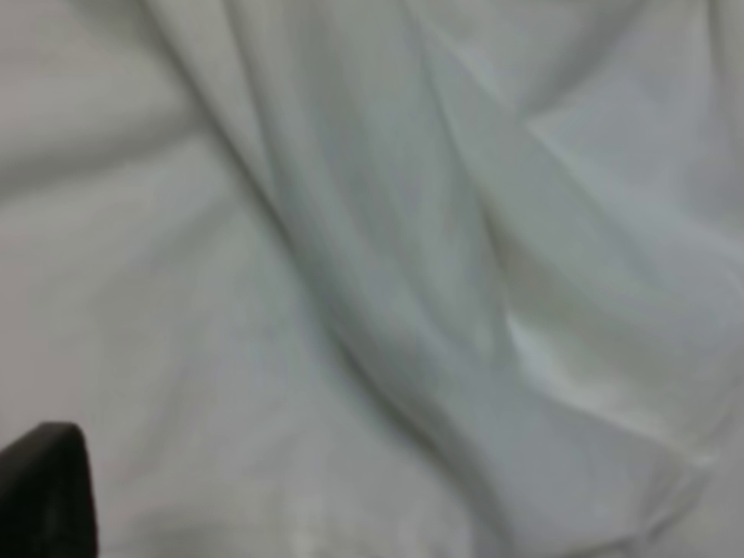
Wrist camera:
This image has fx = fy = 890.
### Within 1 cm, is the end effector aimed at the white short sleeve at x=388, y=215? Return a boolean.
False

